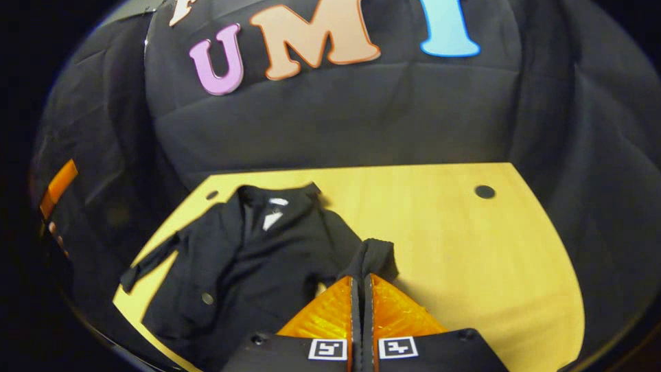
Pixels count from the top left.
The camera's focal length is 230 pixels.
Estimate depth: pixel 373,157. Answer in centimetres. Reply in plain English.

The z-distance from the camera to pixel 373,157 is 71.1 cm.

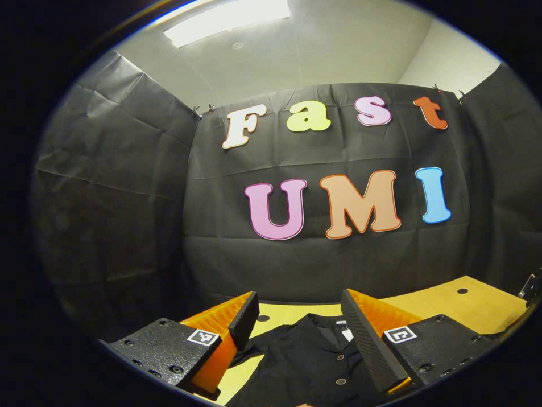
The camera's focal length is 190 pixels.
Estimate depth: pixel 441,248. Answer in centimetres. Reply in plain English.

The z-distance from the camera to pixel 441,248 is 45.9 cm.

